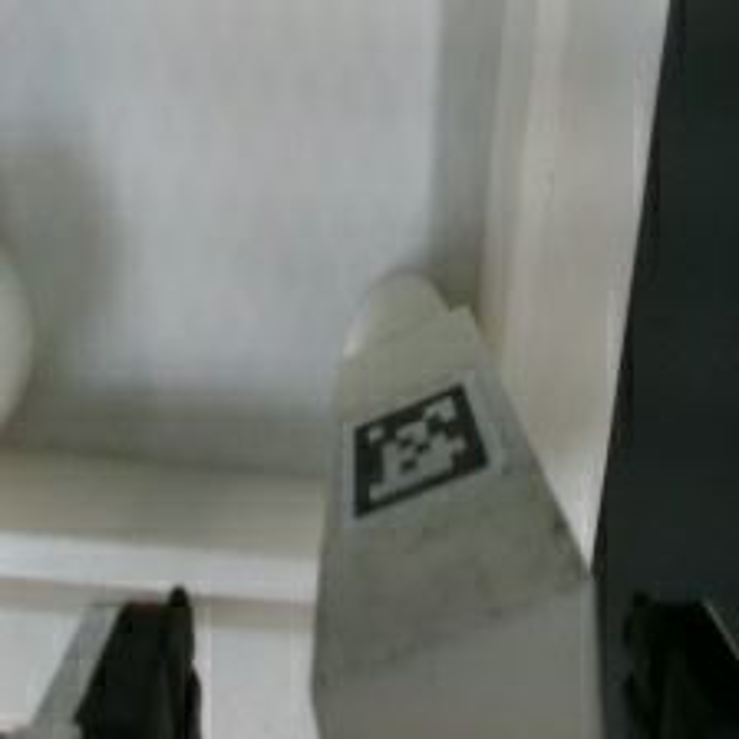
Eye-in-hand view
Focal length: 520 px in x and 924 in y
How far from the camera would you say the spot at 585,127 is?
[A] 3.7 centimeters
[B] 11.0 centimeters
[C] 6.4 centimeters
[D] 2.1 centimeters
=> B
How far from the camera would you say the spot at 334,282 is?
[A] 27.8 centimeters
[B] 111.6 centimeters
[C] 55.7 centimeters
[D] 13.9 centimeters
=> D
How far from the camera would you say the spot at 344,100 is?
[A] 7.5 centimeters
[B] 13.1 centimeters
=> B
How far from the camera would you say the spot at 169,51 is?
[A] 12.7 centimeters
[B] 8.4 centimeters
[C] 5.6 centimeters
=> A
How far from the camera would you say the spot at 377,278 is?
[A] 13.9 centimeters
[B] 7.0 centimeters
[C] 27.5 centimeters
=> A
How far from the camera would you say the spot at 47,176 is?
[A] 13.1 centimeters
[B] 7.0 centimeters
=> A
